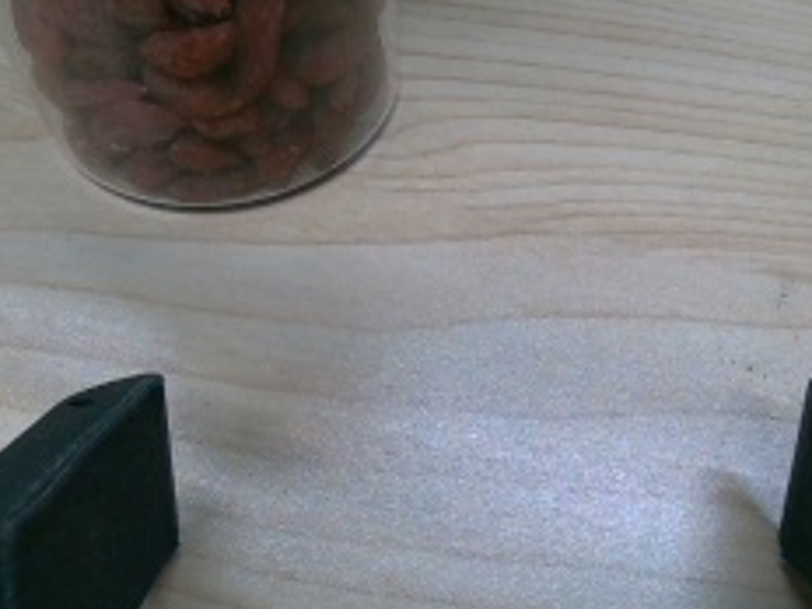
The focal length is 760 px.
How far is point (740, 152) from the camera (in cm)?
13.4
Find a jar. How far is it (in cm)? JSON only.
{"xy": [197, 50], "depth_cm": 10.2}
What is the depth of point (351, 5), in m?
0.11
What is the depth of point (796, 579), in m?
0.10
